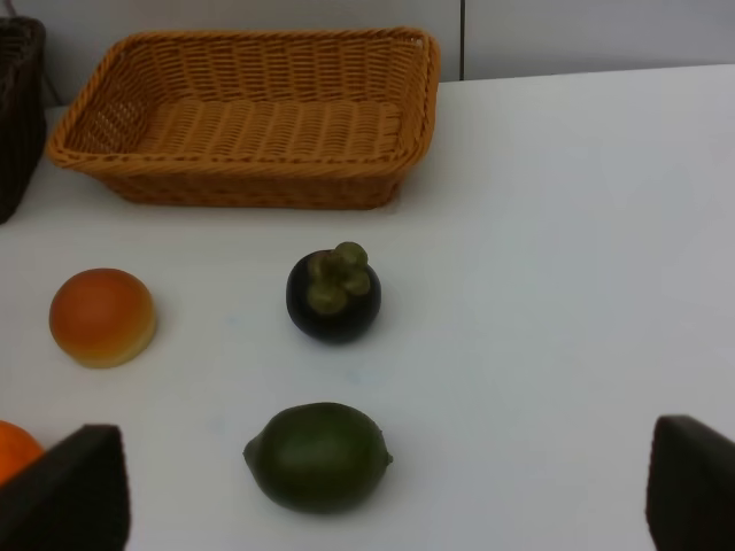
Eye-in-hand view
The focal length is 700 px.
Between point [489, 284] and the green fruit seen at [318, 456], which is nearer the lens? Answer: green fruit seen at [318, 456]
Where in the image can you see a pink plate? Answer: no pink plate in this image
